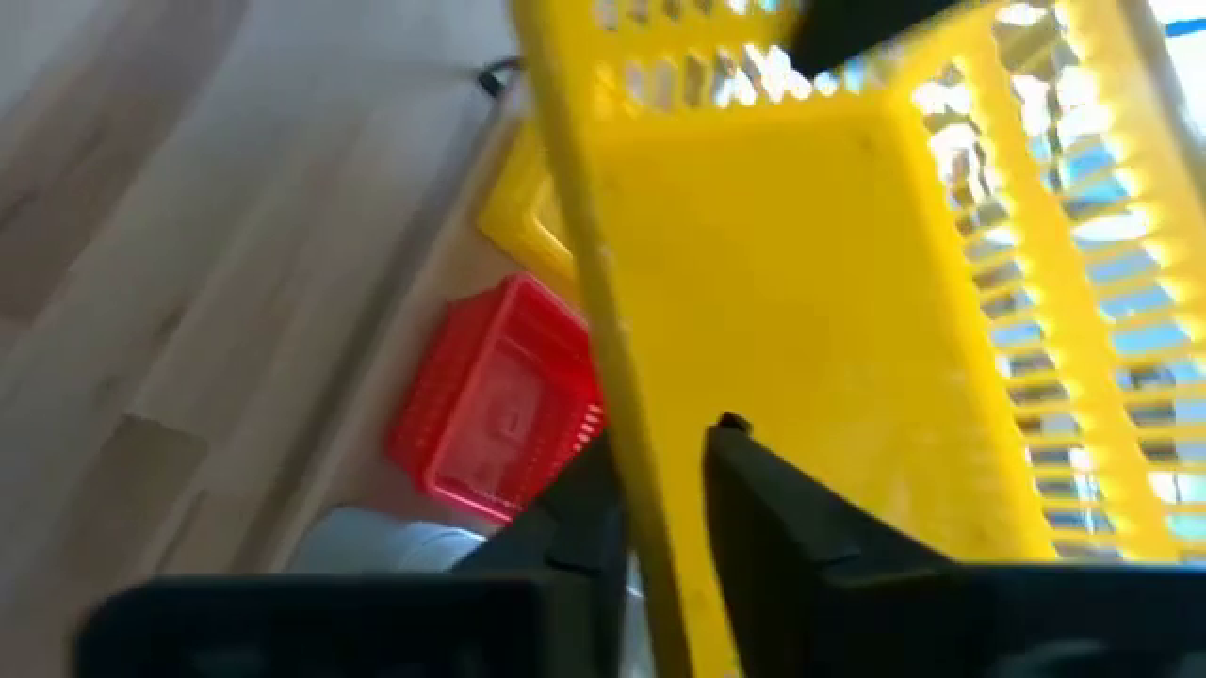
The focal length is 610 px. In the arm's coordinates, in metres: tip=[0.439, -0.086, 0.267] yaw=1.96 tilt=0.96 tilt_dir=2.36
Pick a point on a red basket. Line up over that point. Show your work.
Red basket: at (500, 415)
Spot straight below the gripper: (155, 366)
Offset right in the image: about 0.192 m
Offset up in the image: about -0.044 m
Image right, in the arm's axes = (cos(yaw), sin(yaw)) = (cos(1.96), sin(1.96)) = (-0.379, 0.925)
Image up, in the arm's axes = (-sin(yaw), cos(yaw)) = (-0.925, -0.379)
Move = offset right * image right + offset up * image up = 0.192 * (-0.379, 0.925) + (-0.044) * (-0.925, -0.379) = (-0.032, 0.194) m
New position = tip + move = (0.439, -0.086) + (-0.032, 0.194) = (0.407, 0.108) m
Distance to move = sqrt((-0.032)^2 + 0.194^2) = 0.197 m
Already lined up (within 0.02 m)? 0.197 >= 0.02, so no
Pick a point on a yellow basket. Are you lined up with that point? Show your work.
Yellow basket: at (939, 319)
Spot straight below the gripper: (155, 366)
Offset right in the image: about 0.132 m
Offset up in the image: about 0.022 m
Image right, in the arm's axes = (cos(yaw), sin(yaw)) = (cos(1.96), sin(1.96)) = (-0.379, 0.925)
Image up, in the arm's axes = (-sin(yaw), cos(yaw)) = (-0.925, -0.379)
Move = offset right * image right + offset up * image up = 0.132 * (-0.379, 0.925) + 0.022 * (-0.925, -0.379) = (-0.070, 0.114) m
New position = tip + move = (0.439, -0.086) + (-0.070, 0.114) = (0.369, 0.028) m
Distance to move = sqrt((-0.070)^2 + 0.114^2) = 0.134 m
Lined up (within 0.02 m)? 0.134 >= 0.02, so no
